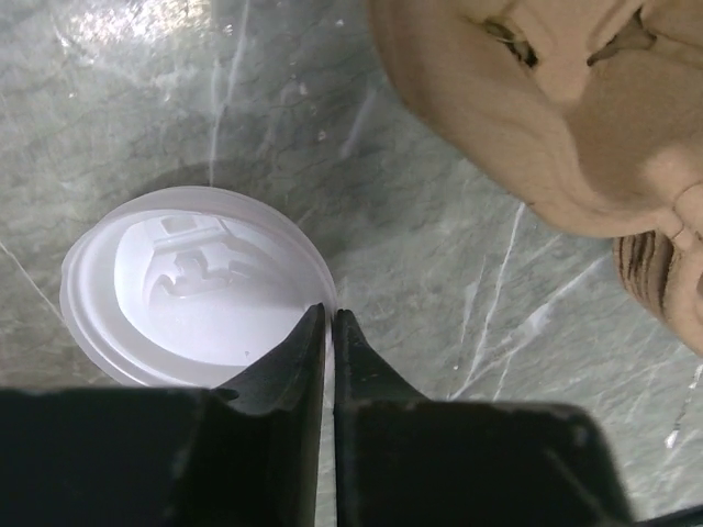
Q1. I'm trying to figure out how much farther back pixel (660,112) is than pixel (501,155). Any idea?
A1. approx. 2.0 cm

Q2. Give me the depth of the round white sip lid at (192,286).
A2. approx. 16.6 cm

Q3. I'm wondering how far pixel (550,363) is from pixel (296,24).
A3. approx. 20.7 cm

